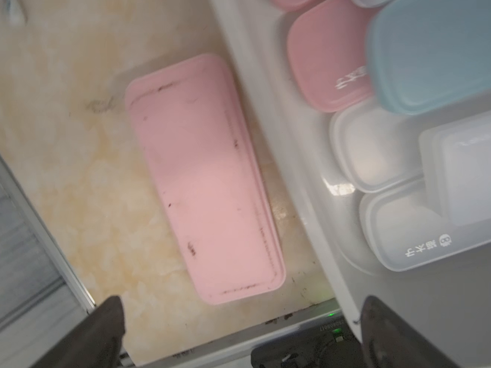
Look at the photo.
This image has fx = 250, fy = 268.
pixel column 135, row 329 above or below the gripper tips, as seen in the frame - Below
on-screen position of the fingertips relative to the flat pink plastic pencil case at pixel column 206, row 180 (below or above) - Below
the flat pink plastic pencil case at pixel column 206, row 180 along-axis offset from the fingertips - 0.12 metres
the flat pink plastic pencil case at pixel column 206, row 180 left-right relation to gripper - Left
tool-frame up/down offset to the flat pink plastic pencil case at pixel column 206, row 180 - Down: 0.02 metres
